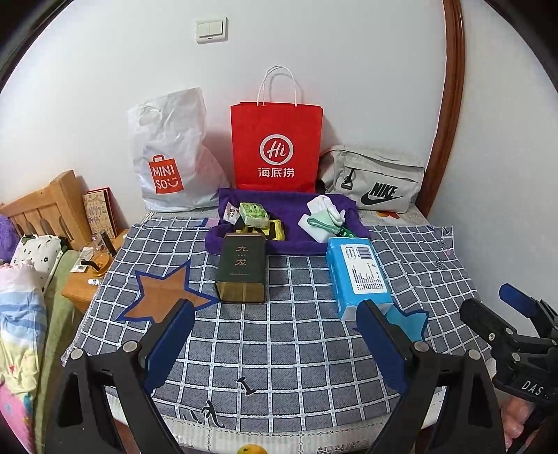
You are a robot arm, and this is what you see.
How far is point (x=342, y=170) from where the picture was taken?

Estimated at 0.569 m.

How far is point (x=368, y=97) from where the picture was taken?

Estimated at 0.509 m.

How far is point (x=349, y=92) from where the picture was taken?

Estimated at 0.503 m.

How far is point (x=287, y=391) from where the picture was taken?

Estimated at 0.251 m.

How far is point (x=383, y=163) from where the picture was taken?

Estimated at 0.539 m.

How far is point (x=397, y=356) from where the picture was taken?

Estimated at 0.065 m.

